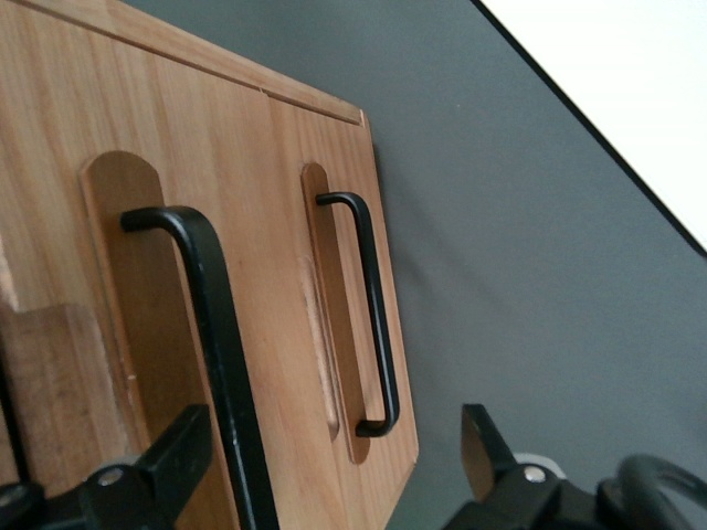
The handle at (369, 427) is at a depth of 29.6 centimetres.
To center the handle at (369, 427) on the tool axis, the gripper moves 1.7 centimetres right and 7.7 centimetres down.
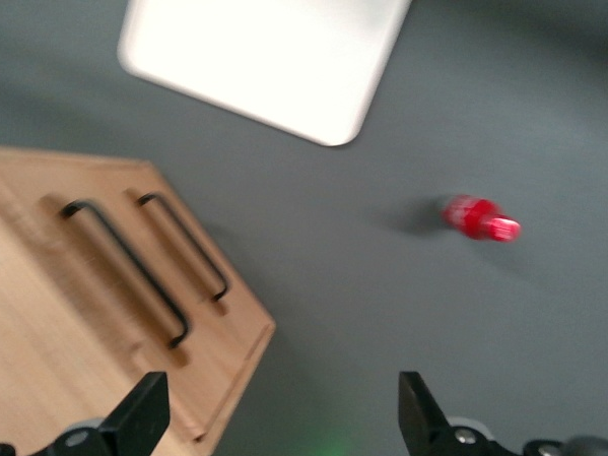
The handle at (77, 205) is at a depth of 38.3 centimetres.
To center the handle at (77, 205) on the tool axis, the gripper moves 21.5 centimetres left and 6.2 centimetres up.
